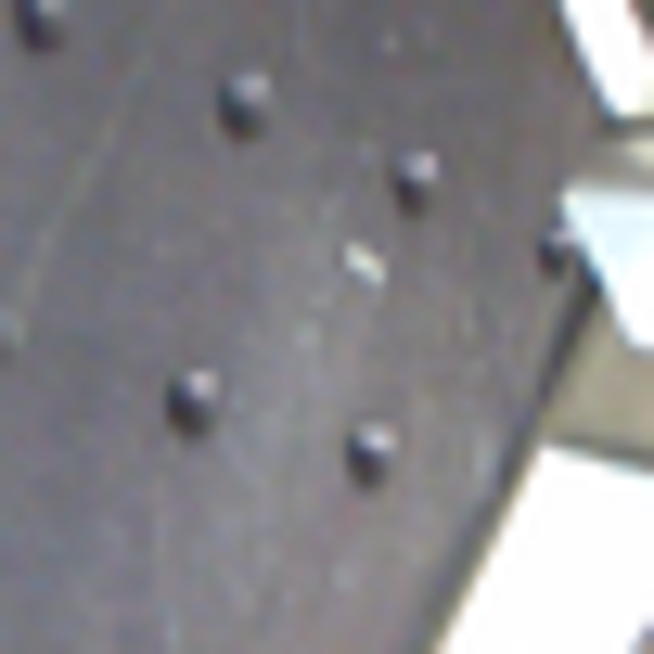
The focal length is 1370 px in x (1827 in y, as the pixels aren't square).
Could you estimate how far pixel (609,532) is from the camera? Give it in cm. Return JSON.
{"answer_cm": 16.8}
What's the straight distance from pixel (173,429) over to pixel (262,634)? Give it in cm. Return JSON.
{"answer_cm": 2.0}
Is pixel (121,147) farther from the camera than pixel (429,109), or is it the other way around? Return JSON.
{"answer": "pixel (429,109)"}
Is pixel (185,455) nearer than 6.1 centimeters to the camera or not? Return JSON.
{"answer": false}
